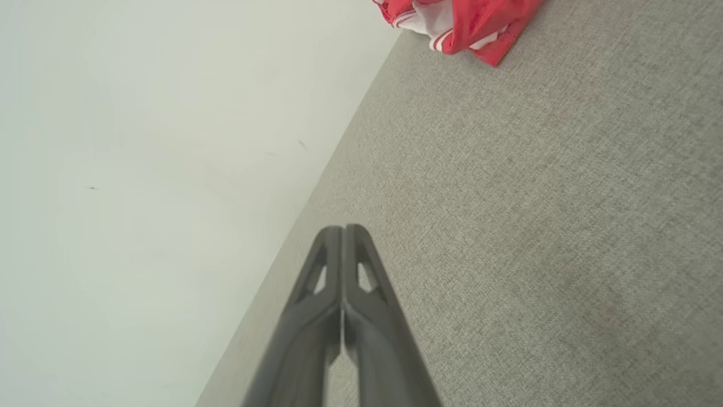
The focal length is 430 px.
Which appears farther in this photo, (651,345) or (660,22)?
(660,22)

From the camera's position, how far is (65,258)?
648 mm

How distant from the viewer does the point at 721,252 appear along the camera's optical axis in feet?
0.407

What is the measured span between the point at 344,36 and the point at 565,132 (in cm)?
44.6

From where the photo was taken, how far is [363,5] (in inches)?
22.14

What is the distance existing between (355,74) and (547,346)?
507 mm

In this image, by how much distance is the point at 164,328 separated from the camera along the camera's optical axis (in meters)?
0.730

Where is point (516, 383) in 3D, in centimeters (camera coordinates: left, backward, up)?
(-6.1, -16.4, -7.0)

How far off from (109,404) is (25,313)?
240 millimetres

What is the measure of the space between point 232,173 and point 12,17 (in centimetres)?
31.2

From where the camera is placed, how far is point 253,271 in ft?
2.327

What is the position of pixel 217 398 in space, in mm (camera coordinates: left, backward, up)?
(169, -482, -227)

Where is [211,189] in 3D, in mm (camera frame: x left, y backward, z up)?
(225, -639, 21)

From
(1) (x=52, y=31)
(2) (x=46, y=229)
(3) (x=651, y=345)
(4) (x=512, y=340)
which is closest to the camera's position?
(3) (x=651, y=345)

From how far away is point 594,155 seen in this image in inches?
6.86

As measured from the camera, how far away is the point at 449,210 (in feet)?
0.803

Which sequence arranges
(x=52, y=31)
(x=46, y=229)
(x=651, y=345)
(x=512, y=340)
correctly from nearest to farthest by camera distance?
(x=651, y=345) → (x=512, y=340) → (x=52, y=31) → (x=46, y=229)

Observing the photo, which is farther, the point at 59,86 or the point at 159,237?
the point at 159,237

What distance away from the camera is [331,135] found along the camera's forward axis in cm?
63.2

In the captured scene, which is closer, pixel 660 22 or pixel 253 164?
pixel 660 22

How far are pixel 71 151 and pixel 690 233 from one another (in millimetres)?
678

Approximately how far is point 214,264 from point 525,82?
23.24 inches

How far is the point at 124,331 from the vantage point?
71.8 cm
